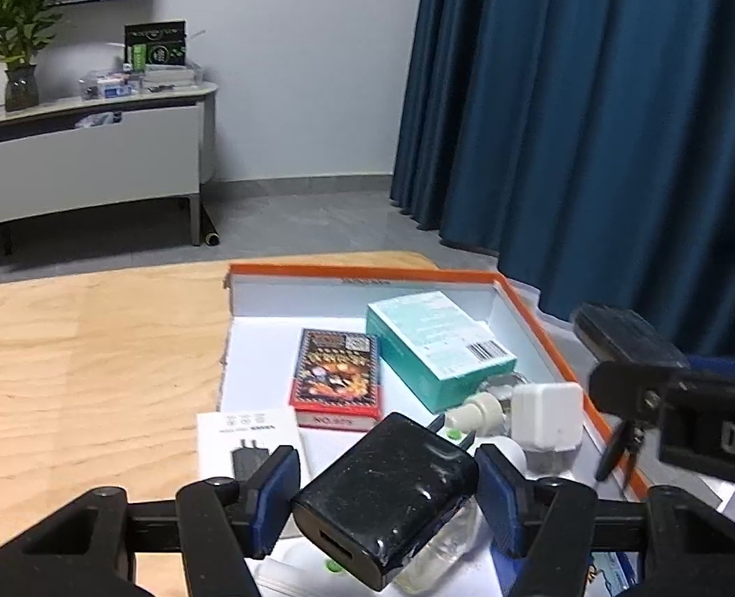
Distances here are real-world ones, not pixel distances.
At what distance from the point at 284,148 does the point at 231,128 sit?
20.7 centimetres

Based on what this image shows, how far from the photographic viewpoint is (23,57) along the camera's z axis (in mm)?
1046

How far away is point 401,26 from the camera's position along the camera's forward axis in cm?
162.5

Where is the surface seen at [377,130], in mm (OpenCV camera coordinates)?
(33, -618, 1832)

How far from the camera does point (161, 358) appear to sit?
364 mm

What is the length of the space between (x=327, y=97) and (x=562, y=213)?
0.939 metres

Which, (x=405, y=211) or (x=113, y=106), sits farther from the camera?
(x=405, y=211)

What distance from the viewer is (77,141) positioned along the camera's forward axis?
1.063 meters

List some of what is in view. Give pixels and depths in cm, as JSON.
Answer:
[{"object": "black charger block", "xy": [383, 508], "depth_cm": 12.3}, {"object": "red card pack", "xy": [334, 379], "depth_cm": 33.1}, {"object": "white leaflet", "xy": [243, 441], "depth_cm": 26.4}, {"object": "orange-rimmed box", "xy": [520, 333], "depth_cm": 38.8}, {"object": "white spray bottle", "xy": [474, 413], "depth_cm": 30.3}, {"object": "white plug", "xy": [548, 416], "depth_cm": 28.3}]

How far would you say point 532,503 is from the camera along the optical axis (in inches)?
4.11

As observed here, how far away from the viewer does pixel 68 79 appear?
1.316 metres

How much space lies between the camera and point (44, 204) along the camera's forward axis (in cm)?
110.4

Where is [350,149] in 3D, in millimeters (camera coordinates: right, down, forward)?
(-64, -548, 1842)

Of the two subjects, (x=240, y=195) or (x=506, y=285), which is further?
(x=240, y=195)

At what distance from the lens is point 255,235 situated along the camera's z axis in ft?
5.011

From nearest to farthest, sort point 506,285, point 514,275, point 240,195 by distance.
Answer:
1. point 506,285
2. point 514,275
3. point 240,195

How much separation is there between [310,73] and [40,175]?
0.947 m

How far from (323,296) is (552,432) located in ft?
0.705
